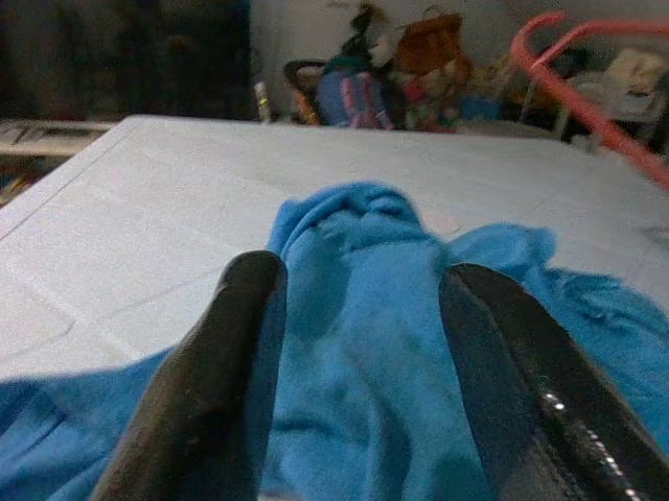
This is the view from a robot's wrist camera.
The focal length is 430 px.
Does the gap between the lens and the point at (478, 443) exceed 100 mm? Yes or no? No.
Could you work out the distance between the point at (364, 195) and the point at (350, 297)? ~72 mm
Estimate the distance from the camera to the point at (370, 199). The depth is 247 mm.
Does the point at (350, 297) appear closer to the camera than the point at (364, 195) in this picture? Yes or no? Yes.
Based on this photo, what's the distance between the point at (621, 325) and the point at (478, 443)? It comes to 200 mm.
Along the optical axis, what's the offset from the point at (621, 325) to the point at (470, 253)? It's 43 mm farther away.
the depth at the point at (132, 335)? That's 268 mm.
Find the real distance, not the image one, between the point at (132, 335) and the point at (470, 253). Straight line: 220 mm.
